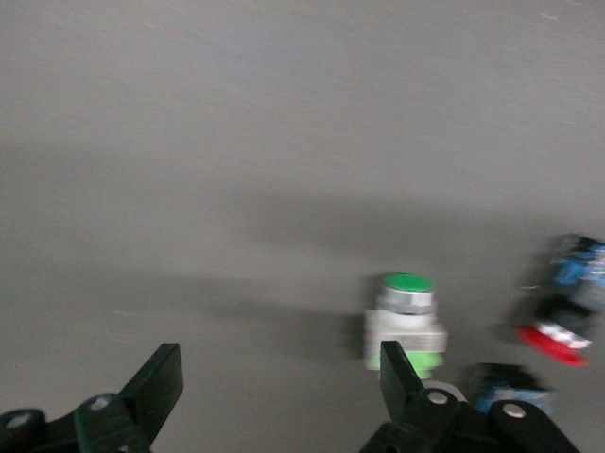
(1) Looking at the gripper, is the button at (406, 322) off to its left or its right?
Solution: Right.
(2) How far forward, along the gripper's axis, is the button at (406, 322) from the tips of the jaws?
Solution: 0.060 m.
